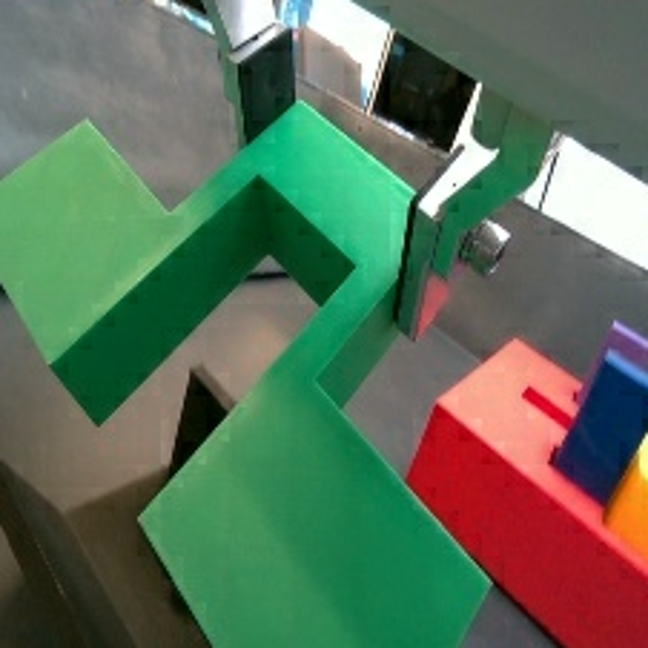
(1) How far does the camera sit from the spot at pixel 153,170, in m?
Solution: Maybe 0.370 meters.
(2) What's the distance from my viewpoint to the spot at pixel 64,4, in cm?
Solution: Roughly 33.9 centimeters from the viewpoint.
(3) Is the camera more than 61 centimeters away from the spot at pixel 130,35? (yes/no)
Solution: No.
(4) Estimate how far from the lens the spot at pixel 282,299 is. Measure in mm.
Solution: The depth is 439 millimeters.
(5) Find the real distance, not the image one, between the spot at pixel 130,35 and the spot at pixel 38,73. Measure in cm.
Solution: Best guess: 9.9 centimeters.
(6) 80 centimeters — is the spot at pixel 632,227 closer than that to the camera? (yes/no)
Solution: No.
